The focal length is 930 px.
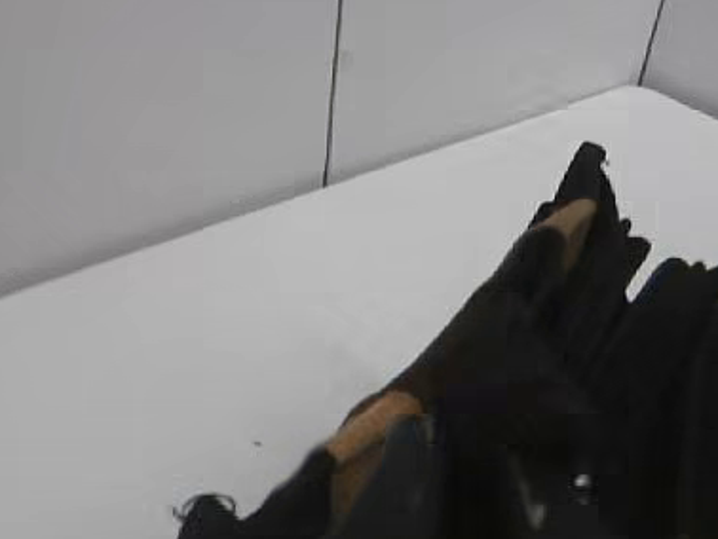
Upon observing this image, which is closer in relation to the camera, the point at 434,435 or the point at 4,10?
the point at 434,435

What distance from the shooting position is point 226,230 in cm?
51.1

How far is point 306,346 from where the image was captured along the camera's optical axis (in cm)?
44.2

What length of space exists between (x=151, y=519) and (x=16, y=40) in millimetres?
221

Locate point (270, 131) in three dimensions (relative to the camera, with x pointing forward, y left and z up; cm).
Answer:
(54.9, 5.1, 8.1)

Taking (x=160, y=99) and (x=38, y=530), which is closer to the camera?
(x=38, y=530)

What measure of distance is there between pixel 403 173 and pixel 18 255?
221 millimetres

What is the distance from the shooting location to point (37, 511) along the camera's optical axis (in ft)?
1.179

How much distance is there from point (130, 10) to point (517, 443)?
0.401m

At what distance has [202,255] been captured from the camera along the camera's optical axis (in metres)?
0.492

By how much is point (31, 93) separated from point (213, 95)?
9.7 centimetres

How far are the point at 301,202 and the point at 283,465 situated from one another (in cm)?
19.5

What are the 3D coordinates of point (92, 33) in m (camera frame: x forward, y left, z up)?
(0.453, 0.125, 0.112)

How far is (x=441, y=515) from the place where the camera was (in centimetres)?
9.4

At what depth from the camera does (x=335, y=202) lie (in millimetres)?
542

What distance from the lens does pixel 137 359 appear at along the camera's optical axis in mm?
428

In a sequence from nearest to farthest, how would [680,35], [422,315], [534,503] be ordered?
[534,503]
[422,315]
[680,35]

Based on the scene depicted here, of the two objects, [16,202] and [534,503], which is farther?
[16,202]

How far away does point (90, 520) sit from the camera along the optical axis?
1.170ft

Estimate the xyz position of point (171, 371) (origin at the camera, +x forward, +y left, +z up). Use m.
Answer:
(0.423, 0.081, -0.044)

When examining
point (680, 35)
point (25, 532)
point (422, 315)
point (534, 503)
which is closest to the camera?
point (534, 503)

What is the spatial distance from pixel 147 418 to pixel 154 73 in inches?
7.15

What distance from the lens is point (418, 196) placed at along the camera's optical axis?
55.5cm
